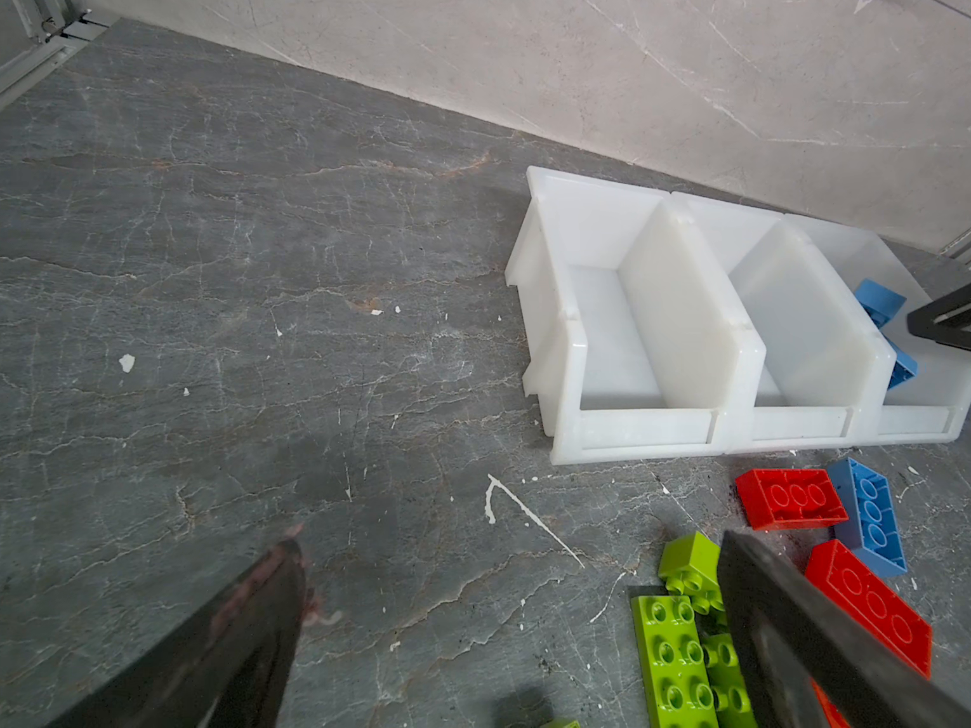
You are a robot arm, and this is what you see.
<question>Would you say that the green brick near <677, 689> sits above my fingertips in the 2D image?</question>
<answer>No</answer>
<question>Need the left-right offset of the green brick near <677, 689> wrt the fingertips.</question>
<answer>Right by 7.7cm</answer>
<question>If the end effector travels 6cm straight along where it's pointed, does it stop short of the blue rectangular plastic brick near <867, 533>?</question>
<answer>Yes</answer>
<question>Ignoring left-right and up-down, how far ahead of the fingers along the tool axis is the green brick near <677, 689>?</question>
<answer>4.7cm</answer>
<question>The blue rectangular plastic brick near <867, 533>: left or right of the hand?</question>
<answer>Right</answer>
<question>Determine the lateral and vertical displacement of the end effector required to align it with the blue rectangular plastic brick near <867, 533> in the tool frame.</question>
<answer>Right by 23.2cm and down by 15.1cm</answer>
